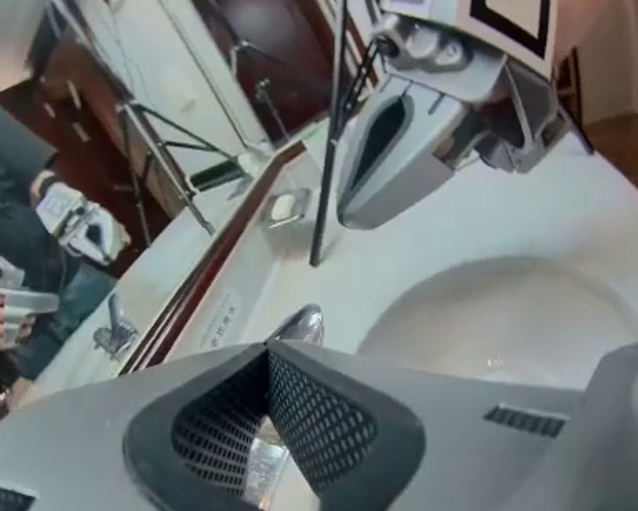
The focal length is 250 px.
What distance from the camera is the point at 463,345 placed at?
10.16 inches

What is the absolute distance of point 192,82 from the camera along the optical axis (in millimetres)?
661

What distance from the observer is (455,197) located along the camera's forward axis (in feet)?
1.342

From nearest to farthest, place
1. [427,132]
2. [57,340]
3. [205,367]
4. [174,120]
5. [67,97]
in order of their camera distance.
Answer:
1. [205,367]
2. [427,132]
3. [57,340]
4. [174,120]
5. [67,97]

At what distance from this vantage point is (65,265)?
504mm

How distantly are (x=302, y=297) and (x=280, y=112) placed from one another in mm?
639

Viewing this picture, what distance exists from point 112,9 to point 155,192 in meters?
0.831

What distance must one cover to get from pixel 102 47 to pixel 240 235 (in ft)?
3.406

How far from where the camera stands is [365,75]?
1.035 feet

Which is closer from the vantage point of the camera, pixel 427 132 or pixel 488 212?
pixel 427 132

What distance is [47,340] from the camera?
0.436 metres

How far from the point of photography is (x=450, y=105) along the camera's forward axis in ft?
0.352

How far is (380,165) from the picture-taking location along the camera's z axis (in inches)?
5.74

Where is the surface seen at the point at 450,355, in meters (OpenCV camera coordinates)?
(0.140, 0.106, 0.257)

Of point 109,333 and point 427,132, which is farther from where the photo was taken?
point 109,333

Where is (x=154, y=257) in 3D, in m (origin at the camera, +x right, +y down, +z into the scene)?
(-0.527, 0.019, 0.702)

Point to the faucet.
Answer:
(297,328)

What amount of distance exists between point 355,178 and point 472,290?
0.732 ft
